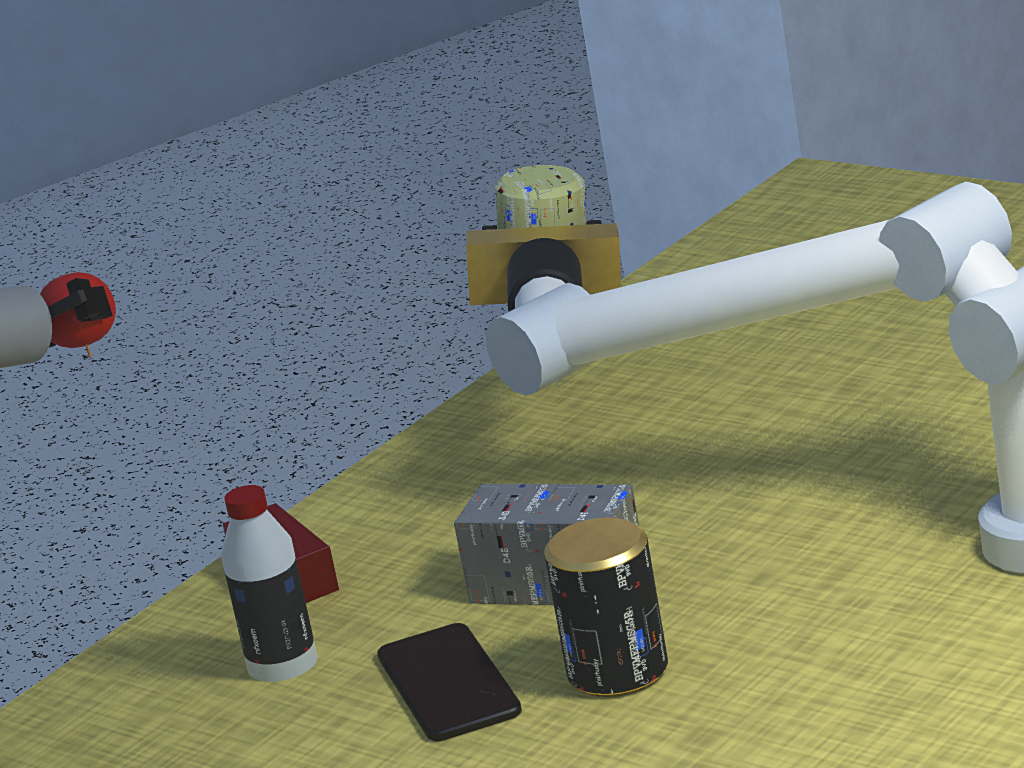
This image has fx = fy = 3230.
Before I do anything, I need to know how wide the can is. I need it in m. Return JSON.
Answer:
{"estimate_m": 0.07}
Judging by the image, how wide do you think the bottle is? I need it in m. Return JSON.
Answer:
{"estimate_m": 0.05}
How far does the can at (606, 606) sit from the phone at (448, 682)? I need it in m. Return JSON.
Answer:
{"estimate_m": 0.15}
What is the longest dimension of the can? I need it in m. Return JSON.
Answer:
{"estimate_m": 0.13}
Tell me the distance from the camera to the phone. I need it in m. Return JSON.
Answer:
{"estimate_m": 2.35}
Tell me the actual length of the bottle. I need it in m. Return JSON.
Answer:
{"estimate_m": 0.15}
